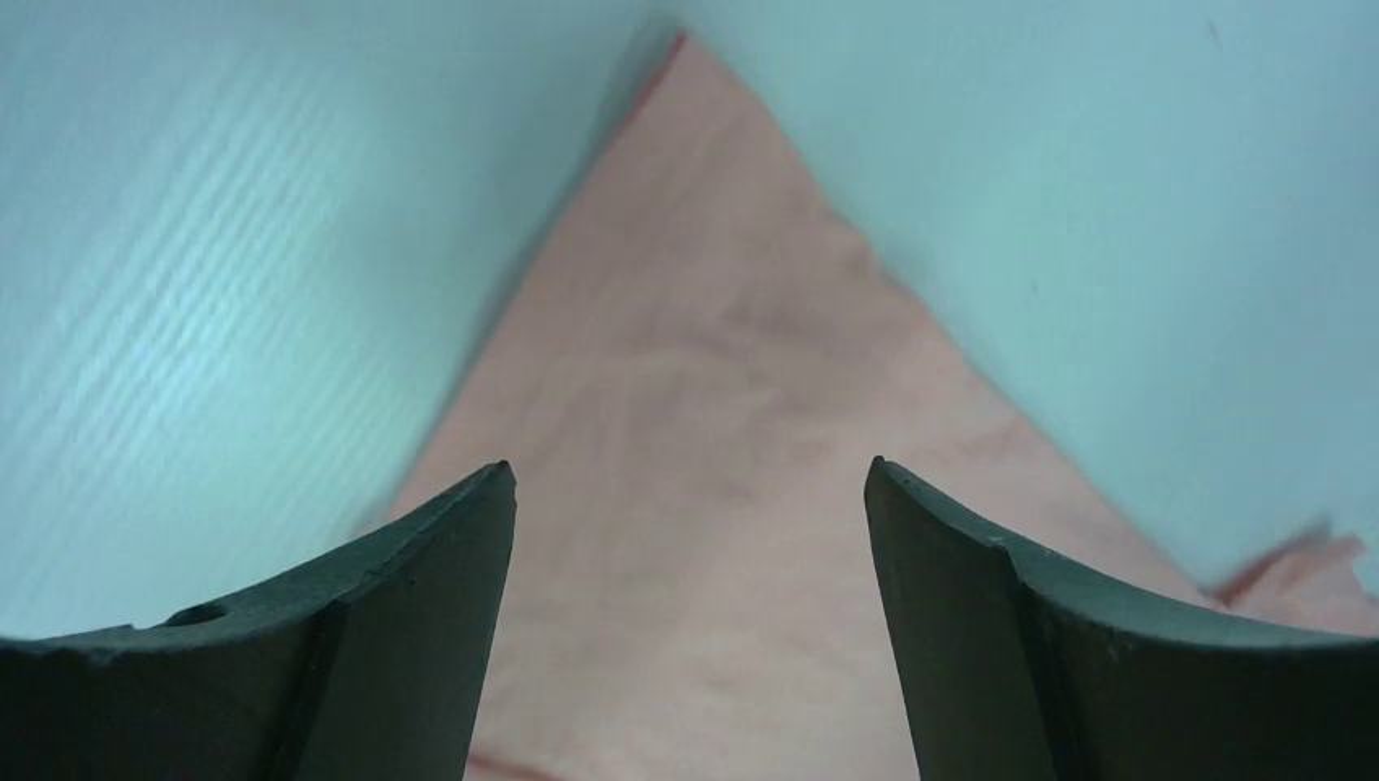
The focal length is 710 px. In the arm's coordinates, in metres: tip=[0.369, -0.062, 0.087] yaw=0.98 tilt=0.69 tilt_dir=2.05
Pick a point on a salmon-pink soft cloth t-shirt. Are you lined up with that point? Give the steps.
Salmon-pink soft cloth t-shirt: at (716, 358)
Going straight down, the gripper lands at: (603, 388)
Gap right in the image ≈ 0.037 m
Gap up in the image ≈ 0.006 m
Image right, in the arm's axes = (cos(yaw), sin(yaw)) = (cos(0.98), sin(0.98)) = (0.557, 0.830)
Image up, in the arm's axes = (-sin(yaw), cos(yaw)) = (-0.830, 0.557)
Move = gap right × image right + gap up × image up = 0.037 × (0.557, 0.830) + 0.006 × (-0.830, 0.557) = (0.016, 0.034) m
Goal = tip + move = (0.369, -0.062) + (0.016, 0.034) = (0.385, -0.028) m
Distance to move = √(0.016² + 0.034²) = 0.038 m
Lined up (within 0.02 m)? 0.038 ≥ 0.02, so no
